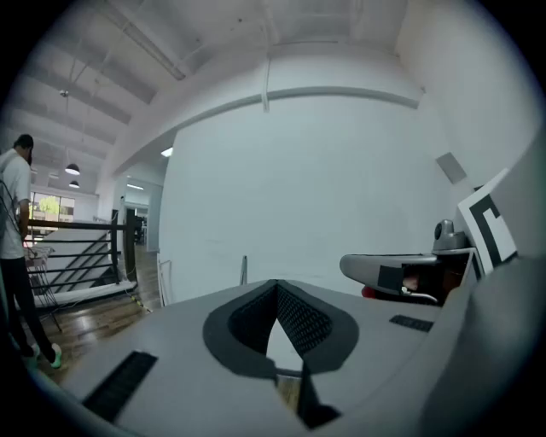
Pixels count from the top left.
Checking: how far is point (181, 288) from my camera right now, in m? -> Depth: 0.862 m.
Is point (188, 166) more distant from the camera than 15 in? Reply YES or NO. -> YES.
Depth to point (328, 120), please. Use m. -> That's 0.674 m.
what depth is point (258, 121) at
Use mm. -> Depth: 792 mm.
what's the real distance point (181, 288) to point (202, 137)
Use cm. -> Best guess: 129.2 cm.
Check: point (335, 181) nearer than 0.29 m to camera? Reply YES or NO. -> NO.
